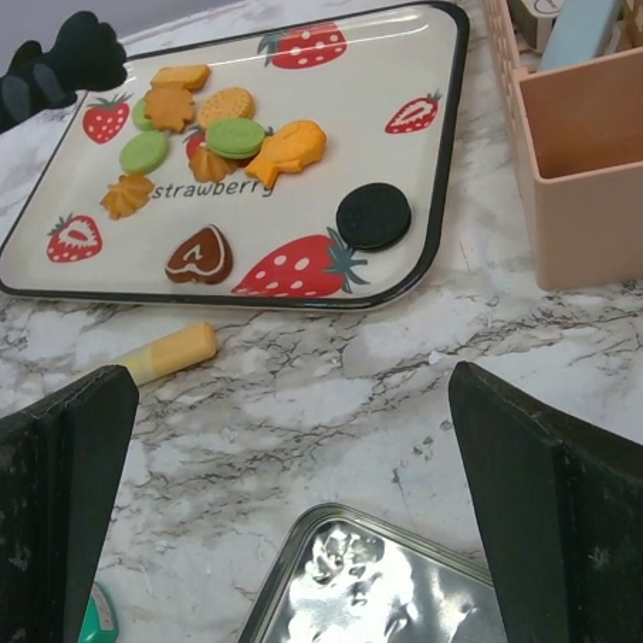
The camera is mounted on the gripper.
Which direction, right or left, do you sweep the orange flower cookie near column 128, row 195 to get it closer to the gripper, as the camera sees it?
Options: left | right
right
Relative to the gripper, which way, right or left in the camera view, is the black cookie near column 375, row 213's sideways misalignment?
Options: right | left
right
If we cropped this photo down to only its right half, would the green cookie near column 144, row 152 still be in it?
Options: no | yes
no
